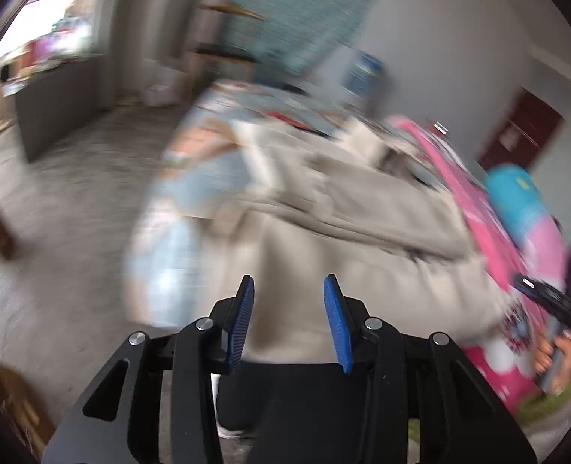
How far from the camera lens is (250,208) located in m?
0.213

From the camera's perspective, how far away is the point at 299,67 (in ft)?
5.150

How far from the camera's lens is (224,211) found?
22.3cm

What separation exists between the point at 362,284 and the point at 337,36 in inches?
79.41

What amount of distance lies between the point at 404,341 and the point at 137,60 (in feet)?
5.718

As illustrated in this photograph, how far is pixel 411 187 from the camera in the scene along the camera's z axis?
1.289 feet

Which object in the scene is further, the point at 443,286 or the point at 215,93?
the point at 215,93

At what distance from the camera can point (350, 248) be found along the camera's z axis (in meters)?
0.238

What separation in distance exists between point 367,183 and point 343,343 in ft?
0.997

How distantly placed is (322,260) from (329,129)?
1.250ft

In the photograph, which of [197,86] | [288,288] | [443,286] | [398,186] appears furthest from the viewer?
[197,86]

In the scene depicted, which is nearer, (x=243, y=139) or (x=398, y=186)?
(x=243, y=139)

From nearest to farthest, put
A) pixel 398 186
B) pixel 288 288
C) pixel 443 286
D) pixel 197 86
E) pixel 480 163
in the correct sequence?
1. pixel 288 288
2. pixel 443 286
3. pixel 398 186
4. pixel 197 86
5. pixel 480 163

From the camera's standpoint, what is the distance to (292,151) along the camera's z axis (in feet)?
0.983

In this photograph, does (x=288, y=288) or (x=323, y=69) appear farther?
(x=323, y=69)

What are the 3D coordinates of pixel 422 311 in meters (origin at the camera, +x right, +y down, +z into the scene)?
(0.157, 0.092, 0.221)

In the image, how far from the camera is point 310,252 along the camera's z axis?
209mm

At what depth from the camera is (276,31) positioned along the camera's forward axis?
1300 mm

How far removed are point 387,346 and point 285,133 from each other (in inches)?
13.17

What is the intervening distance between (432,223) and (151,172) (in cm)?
97.3

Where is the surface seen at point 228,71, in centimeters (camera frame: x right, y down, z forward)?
(-46.3, -127.6, 147.7)

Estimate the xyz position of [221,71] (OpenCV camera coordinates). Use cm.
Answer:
(-52.2, -127.5, 146.0)

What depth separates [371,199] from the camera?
12.39 inches
